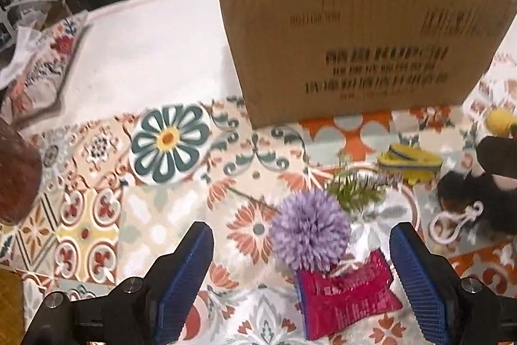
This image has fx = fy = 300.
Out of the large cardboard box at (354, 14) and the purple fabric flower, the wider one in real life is the large cardboard box.
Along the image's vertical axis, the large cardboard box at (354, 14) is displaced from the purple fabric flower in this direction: up.
